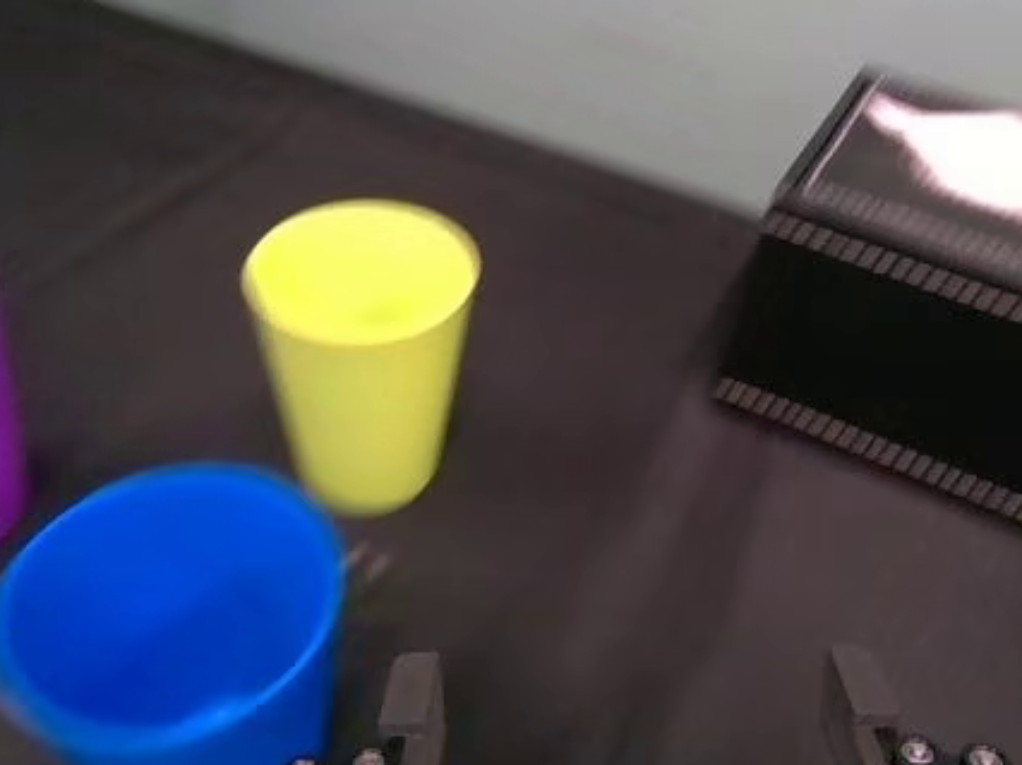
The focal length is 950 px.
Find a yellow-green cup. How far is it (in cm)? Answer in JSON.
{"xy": [365, 348], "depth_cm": 24.9}
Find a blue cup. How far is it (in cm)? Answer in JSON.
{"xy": [169, 646], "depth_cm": 23.0}
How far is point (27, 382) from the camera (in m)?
0.34
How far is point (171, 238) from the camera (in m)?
0.41
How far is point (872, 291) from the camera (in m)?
0.31
